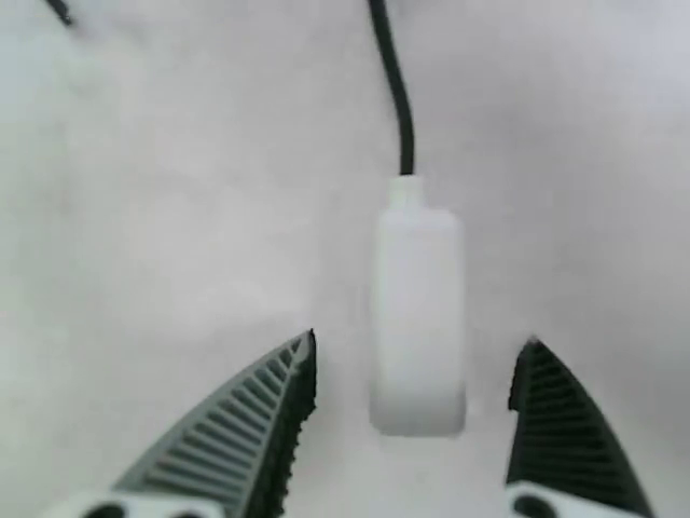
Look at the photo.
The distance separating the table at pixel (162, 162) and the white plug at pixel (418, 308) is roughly 74 mm.
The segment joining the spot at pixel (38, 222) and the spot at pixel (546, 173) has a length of 132 mm.
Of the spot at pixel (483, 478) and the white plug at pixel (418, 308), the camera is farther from the spot at pixel (483, 478).
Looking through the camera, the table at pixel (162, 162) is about 124 mm away.
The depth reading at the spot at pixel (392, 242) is 113 mm.
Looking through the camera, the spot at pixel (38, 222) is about 131 mm away.
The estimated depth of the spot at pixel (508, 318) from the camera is 133 mm.
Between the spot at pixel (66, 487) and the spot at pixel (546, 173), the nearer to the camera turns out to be the spot at pixel (546, 173).
